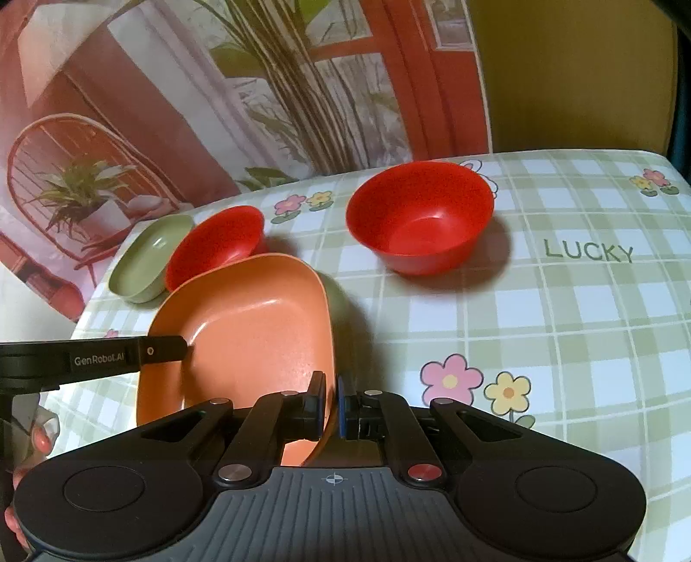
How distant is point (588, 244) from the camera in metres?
0.208

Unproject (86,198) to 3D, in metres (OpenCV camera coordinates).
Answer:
(-0.494, -0.211, 0.494)

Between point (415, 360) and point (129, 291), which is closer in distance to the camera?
point (415, 360)

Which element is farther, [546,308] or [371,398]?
[546,308]

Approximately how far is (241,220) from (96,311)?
0.319 metres

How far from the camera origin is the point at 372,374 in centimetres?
22.2

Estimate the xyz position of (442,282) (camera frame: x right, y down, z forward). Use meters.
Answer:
(0.089, -0.016, 0.244)

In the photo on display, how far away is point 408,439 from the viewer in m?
0.068

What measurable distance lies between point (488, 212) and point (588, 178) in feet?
0.607

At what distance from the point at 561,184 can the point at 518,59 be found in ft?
0.533

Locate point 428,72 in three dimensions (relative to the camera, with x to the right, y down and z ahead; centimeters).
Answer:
(11.1, -25.9, 28.4)

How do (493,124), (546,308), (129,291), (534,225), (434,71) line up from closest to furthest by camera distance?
1. (546,308)
2. (534,225)
3. (434,71)
4. (493,124)
5. (129,291)

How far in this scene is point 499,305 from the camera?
214mm

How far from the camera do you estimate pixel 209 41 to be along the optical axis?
0.271 meters

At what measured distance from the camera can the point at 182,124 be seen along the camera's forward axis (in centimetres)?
38.5

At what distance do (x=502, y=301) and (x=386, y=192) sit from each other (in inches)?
5.43

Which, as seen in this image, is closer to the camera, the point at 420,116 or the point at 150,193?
the point at 420,116

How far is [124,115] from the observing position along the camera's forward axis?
35.1 centimetres

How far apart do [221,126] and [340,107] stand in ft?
0.560

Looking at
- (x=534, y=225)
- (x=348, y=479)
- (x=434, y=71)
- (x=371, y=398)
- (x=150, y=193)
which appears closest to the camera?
(x=348, y=479)

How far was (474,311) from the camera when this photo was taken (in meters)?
0.220

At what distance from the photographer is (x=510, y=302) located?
212 millimetres

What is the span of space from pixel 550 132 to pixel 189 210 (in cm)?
57.6
